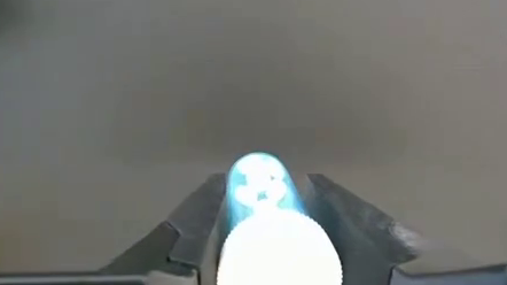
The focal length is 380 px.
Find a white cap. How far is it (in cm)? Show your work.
Position in the image: (279, 276)
Endpoints: (218, 273), (341, 273)
Apparent span = 341 - 218 = 123 px
Physical span ≈ 2.5 cm
Distance from the camera = focal length * physical span / apparent span = 380 * 2.5 / 123 = 7.7 cm
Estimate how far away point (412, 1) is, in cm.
15.8
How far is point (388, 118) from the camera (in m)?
0.17
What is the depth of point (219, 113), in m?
0.17
